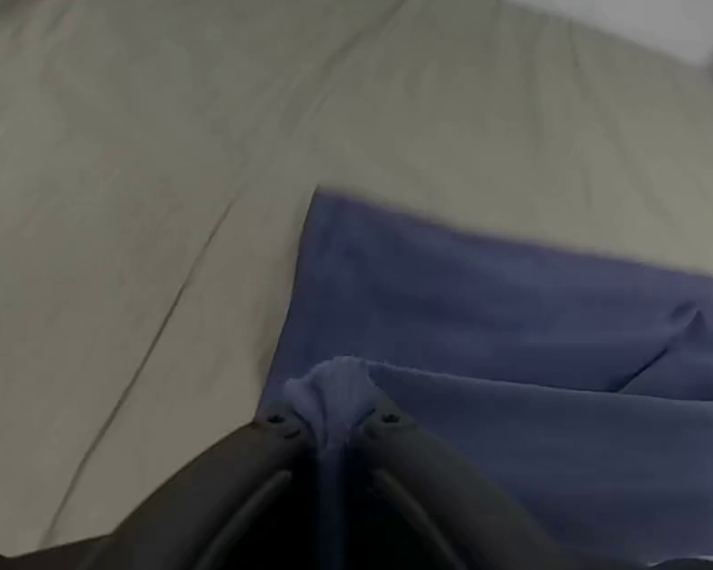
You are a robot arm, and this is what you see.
> Given the spot at pixel (140, 436) and the spot at pixel (363, 95), return the one closer to the camera.
the spot at pixel (140, 436)
> What's the depth to the spot at pixel (699, 117)?
about 0.666 m
> From this vantage point, how far off is the spot at pixel (333, 103)?
about 0.450 m
> the depth at the spot at pixel (166, 453)?
about 0.238 m
> Give the 3D distance separating the spot at pixel (333, 103) and the spot at pixel (700, 36).
about 0.899 m
> I'd like to know how much farther the spot at pixel (700, 36) is than the spot at pixel (325, 47) from where the camera is.
about 0.306 m
> Estimate the real-world distance between the spot at pixel (325, 47) and the spot at pixel (140, 436).
about 0.447 m
> How far apart, point to point, are the spot at pixel (699, 117) and the spot at pixel (363, 95)?
about 0.580 m
